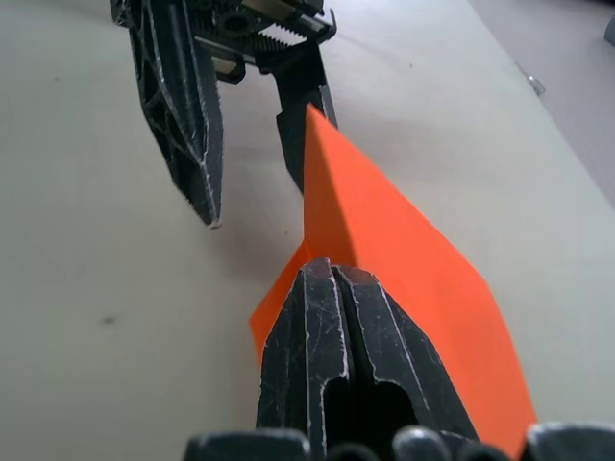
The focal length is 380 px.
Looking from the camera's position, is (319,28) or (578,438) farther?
(319,28)

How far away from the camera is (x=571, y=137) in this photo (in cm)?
29.5

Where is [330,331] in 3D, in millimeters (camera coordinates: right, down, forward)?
(4, 18, 65)

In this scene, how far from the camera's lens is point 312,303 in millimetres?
70

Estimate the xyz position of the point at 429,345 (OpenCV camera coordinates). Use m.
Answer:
(0.021, 0.021, 0.066)

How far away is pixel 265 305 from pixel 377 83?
185mm

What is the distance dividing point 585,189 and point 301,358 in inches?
11.16

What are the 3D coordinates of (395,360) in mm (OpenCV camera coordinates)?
(14, 22, 61)

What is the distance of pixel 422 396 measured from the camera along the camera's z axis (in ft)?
0.187

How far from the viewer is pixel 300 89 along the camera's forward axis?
0.155 m

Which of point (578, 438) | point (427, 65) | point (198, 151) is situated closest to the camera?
point (578, 438)

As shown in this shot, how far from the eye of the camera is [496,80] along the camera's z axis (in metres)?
0.306

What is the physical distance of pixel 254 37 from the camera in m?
0.151

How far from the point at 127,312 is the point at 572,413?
7.20 inches

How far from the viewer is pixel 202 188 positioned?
0.106 metres

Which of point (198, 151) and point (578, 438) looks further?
point (198, 151)

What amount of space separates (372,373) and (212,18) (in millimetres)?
132

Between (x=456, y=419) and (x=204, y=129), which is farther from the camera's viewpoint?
(x=204, y=129)

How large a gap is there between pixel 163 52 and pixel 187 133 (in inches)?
0.94

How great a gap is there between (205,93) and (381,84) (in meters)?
0.172

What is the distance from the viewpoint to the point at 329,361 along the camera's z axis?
5.9cm

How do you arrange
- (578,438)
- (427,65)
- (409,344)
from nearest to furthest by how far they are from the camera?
(578,438), (409,344), (427,65)

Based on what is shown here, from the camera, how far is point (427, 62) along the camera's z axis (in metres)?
0.286
